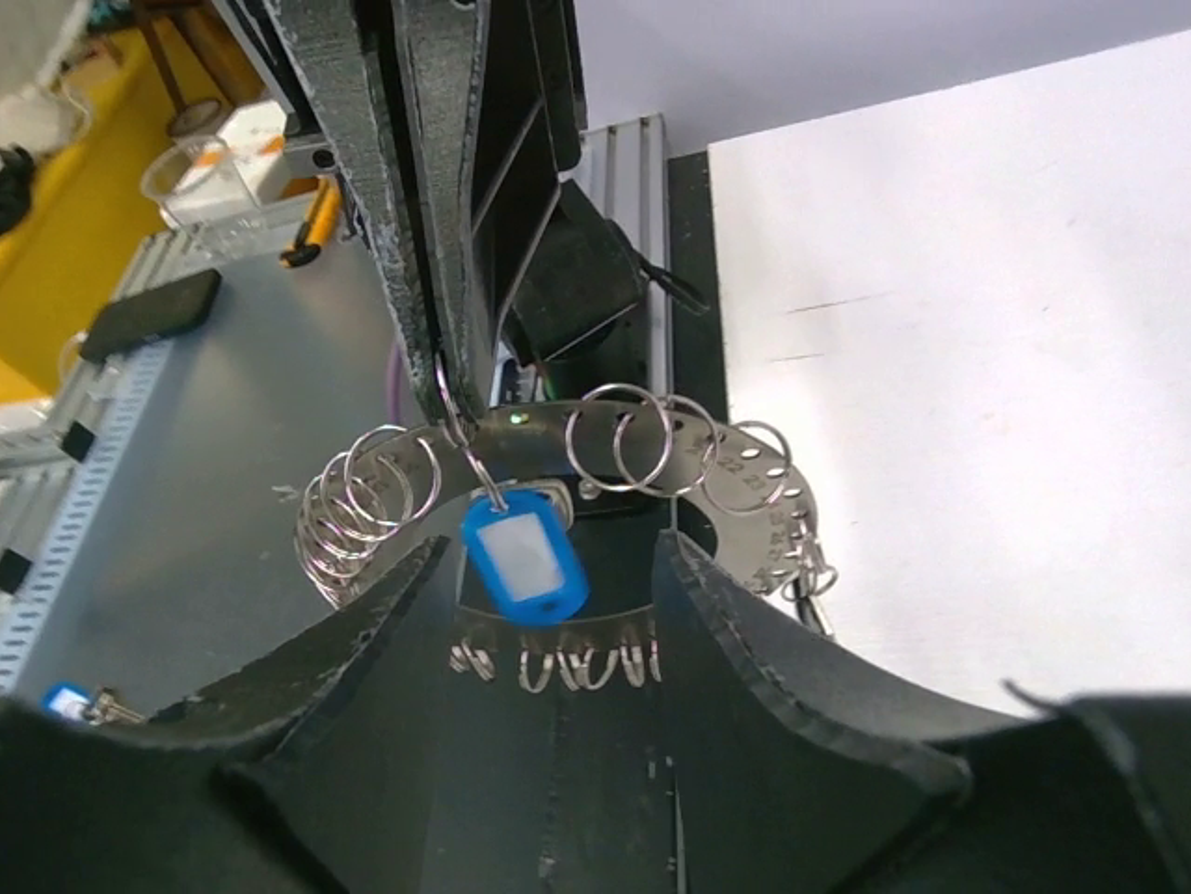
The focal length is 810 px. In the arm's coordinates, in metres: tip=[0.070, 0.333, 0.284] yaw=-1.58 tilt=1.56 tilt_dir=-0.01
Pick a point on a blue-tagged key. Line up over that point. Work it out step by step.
Blue-tagged key: pixel (516, 541)
Spot straight below the gripper: (739, 862)
Error right in the picture ≈ -0.017 m
Error up in the picture ≈ 0.022 m
Picture right, in the arm's axes = (cos(yaw), sin(yaw)) = (cos(-1.58), sin(-1.58)) = (-0.009, -1.000)
Picture up, in the arm's axes = (-sin(yaw), cos(yaw)) = (1.000, -0.009)
Move = error right × picture right + error up × picture up = -0.017 × (-0.009, -1.000) + 0.022 × (1.000, -0.009) = (0.022, 0.017) m
Target = tip + move = (0.070, 0.333) + (0.022, 0.017) = (0.092, 0.350) m
Distance to move = √(0.022² + 0.017²) = 0.028 m
Lined up to begin with (within 0.02 m)? 0.028 ≥ 0.02, so no
